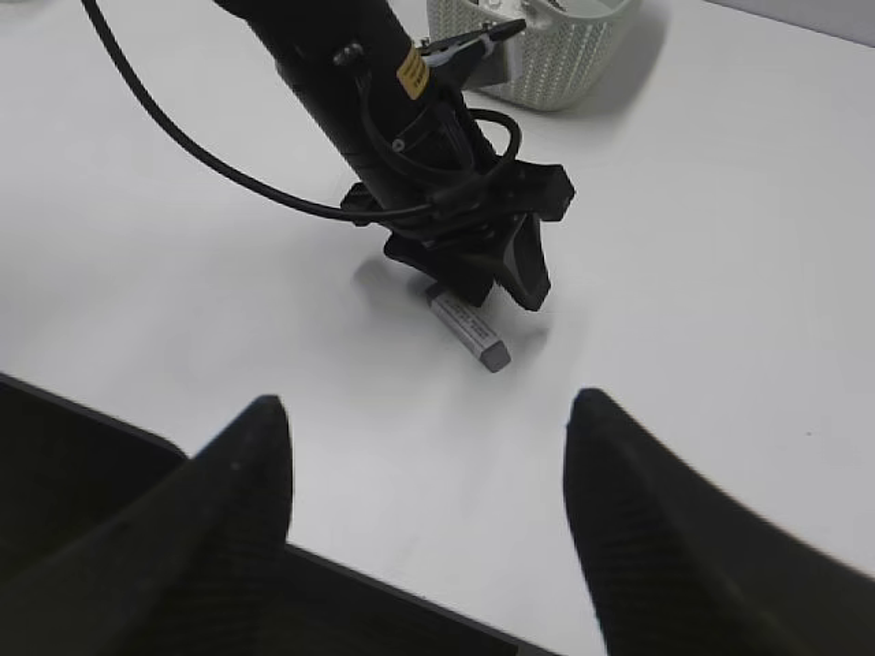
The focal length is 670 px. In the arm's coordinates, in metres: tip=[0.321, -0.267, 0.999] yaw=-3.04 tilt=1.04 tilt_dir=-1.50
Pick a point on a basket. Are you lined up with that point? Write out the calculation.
Basket: at (572, 37)
Spot straight below the gripper: (401, 646)
Error right in the image ≈ 0.106 m
Error up in the image ≈ 0.352 m
Image right, in the arm's axes = (cos(yaw), sin(yaw)) = (cos(-3.04), sin(-3.04)) = (-0.995, -0.101)
Image up, in the arm's axes = (-sin(yaw), cos(yaw)) = (0.101, -0.995)
Move = error right × image right + error up × image up = 0.106 × (-0.995, -0.101) + 0.352 × (0.101, -0.995) = (-0.070, -0.361) m
Goal = tip + move = (0.321, -0.267) + (-0.070, -0.361) = (0.251, -0.628) m
Length of the move = √((-0.070)² + (-0.361)²) = 0.368 m
Lined up (within 0.02 m)? 0.368 ≥ 0.02, so no
